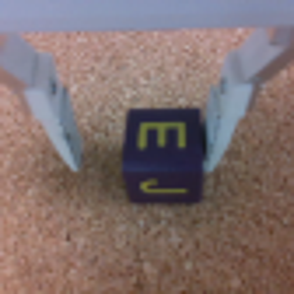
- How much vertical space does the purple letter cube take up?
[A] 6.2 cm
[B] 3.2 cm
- B
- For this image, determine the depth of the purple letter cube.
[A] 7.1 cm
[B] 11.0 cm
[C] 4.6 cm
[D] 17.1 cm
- D
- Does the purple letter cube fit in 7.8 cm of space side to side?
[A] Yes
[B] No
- A
